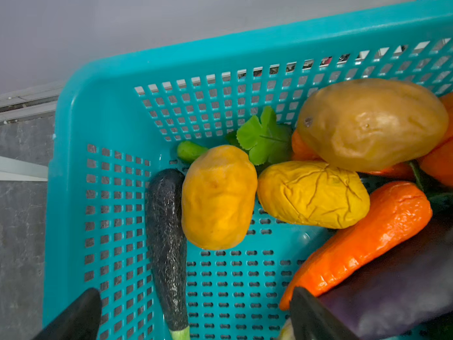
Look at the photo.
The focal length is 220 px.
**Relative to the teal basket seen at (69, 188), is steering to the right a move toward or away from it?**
away from

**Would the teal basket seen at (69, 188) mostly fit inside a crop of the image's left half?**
yes

